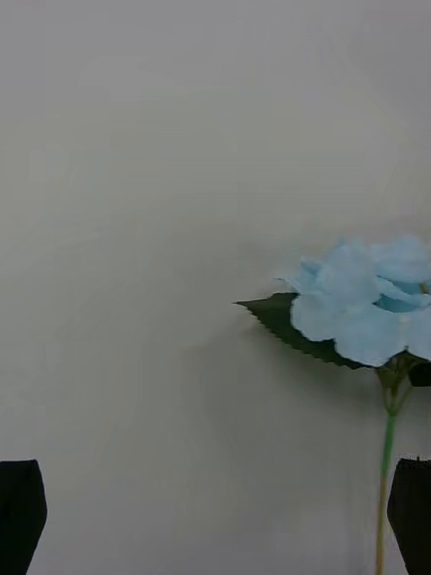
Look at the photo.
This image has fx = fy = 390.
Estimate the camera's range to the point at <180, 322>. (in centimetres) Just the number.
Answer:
27.8
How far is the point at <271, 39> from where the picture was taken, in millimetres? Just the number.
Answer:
366
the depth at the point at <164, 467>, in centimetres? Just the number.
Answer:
25.1
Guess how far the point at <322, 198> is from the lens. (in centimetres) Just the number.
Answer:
32.5
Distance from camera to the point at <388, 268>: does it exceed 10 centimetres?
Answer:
yes
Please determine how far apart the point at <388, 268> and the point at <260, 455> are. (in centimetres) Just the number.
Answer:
14.7
